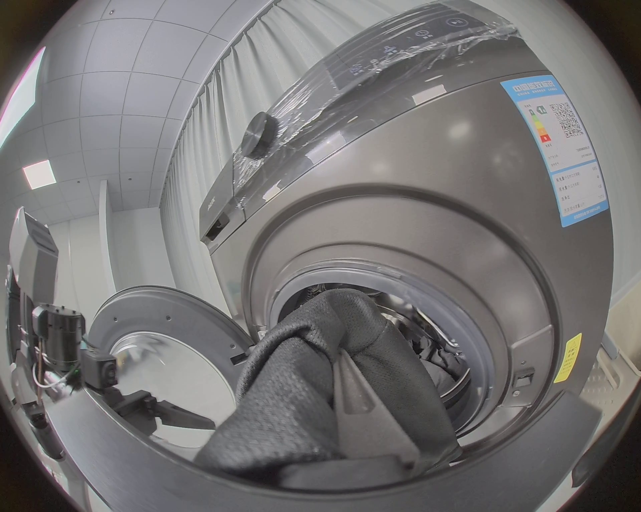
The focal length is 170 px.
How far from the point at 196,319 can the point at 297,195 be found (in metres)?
0.277

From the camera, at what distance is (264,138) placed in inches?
6.44

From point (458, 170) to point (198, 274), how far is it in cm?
234.9

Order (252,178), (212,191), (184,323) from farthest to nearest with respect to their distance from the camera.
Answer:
(212,191) > (184,323) > (252,178)

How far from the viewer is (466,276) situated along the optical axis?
4.33 inches

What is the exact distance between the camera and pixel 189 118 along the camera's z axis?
1.597 metres

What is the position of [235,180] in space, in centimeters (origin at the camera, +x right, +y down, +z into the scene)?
(-12.7, -11.1, 22.8)

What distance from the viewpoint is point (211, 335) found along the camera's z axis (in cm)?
26.1

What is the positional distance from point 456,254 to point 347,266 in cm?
9.5

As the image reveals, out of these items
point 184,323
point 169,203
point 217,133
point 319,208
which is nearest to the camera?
point 319,208

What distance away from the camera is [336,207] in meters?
0.160

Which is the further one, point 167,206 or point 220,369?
point 167,206

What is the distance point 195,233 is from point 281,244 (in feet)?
6.525

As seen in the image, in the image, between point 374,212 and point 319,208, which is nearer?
point 374,212

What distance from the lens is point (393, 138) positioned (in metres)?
0.110

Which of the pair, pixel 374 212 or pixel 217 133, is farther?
pixel 217 133

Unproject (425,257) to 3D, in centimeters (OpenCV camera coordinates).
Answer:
(8.3, 0.2, 12.7)

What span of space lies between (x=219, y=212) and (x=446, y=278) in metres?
0.323

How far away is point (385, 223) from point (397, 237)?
0.016 m

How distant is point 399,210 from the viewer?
128mm

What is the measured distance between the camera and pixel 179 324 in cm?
24.4

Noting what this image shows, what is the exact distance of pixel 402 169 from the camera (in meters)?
0.114

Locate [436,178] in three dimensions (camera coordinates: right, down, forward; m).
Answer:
(0.081, -0.054, 0.103)
